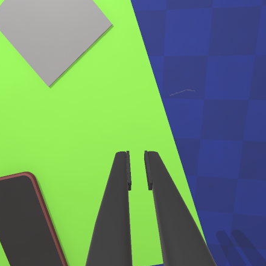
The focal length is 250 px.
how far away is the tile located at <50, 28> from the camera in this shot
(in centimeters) Roughly 22.8 cm.
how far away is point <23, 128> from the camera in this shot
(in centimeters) Roughly 25.7 cm.
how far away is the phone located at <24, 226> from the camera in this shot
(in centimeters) Roughly 27.8 cm.
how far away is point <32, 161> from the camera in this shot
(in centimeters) Roughly 26.6 cm.
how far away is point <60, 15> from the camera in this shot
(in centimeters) Roughly 22.4 cm.
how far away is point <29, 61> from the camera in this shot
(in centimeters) Roughly 23.7 cm.
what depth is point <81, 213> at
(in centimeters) About 27.6 cm.
